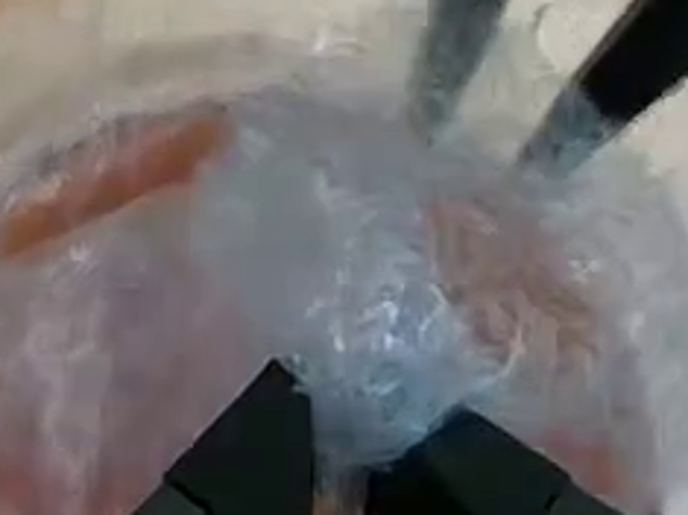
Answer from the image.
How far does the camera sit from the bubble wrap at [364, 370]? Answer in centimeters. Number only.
9.7

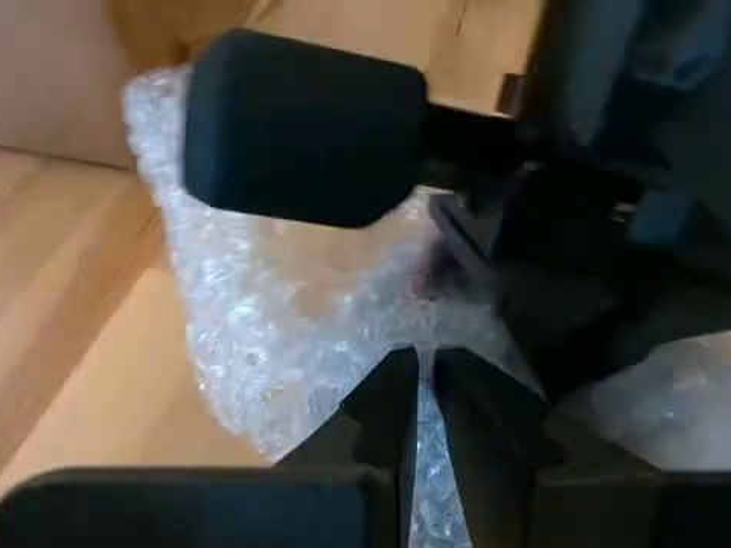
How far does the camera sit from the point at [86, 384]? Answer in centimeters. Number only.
22.2

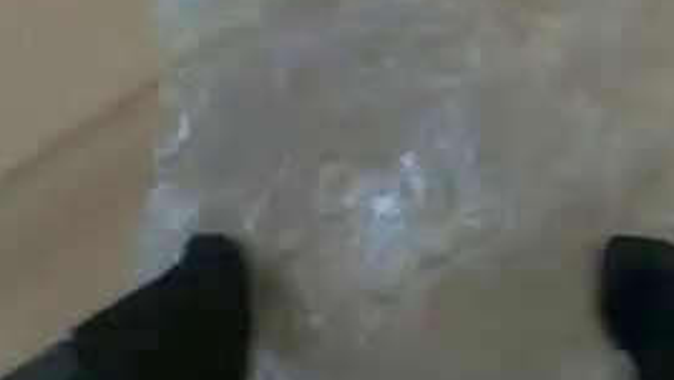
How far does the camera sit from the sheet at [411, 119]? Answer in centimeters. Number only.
9.8

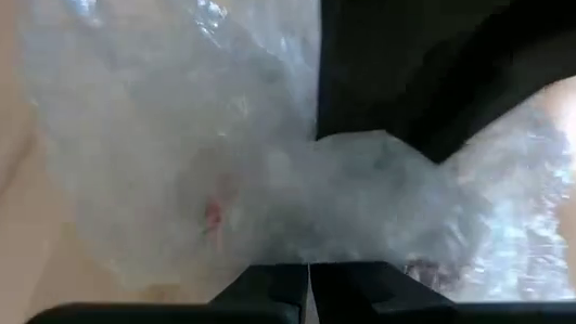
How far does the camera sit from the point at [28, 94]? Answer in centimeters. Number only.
18.5

